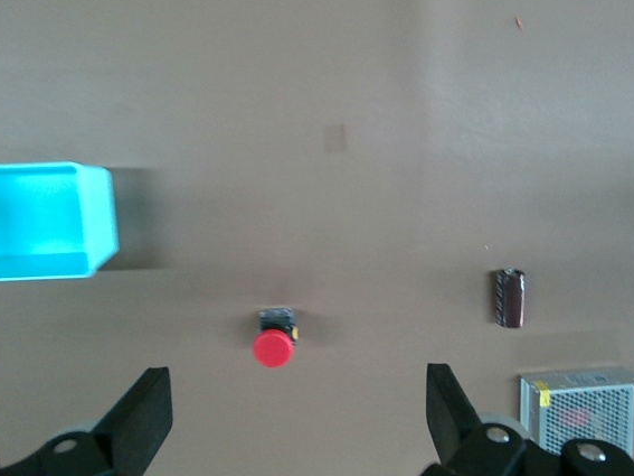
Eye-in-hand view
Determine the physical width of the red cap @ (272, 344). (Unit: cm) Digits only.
3.9
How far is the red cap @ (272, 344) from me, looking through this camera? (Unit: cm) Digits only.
42.1
